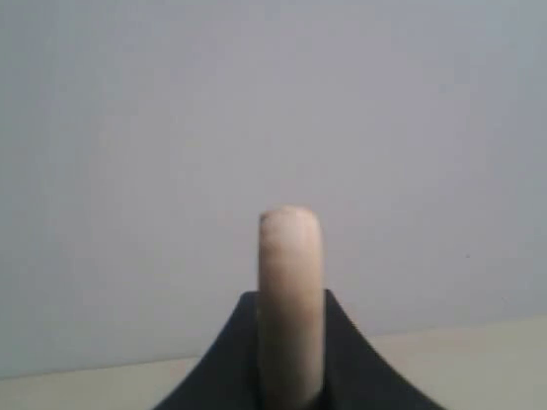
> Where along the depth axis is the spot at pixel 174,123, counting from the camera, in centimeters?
47.0 cm
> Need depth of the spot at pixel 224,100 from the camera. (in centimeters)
46.0 cm
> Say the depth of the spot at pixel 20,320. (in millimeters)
554 mm
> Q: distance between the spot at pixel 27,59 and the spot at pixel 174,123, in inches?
5.8 in
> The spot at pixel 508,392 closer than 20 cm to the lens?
No
